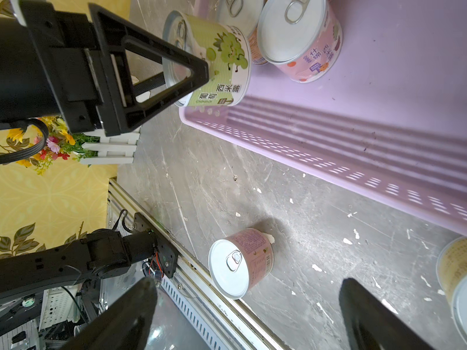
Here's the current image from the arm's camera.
(1) vertical offset of the pink can at [299, 28] from the tool axis in the gripper's own frame? Roughly is fine. Write numbers in words.
Solution: Twelve centimetres up.
(2) How far must the arm move sideways so the gripper is aligned with the pink can at [299, 28]? Roughly is fine. Write numbers in words.
Solution: Five centimetres to the right.
(3) Estimate the sideways and vertical offset of the pale-lidded can at [215, 41] from the gripper's line of sight. Roughly is fine. Write numbers in words.
Solution: Three centimetres to the left; eleven centimetres up.
(4) how far is the pale-lidded can at [215, 41] in front of gripper along the direction its pointing
Roughly is fine. Write numbers in words.
Solution: Fourteen centimetres.
(5) I need the approach-axis distance from the fingertips to the pink can at [299, 28]. Roughly is fine. Write numbers in words.
Solution: Seventeen centimetres.
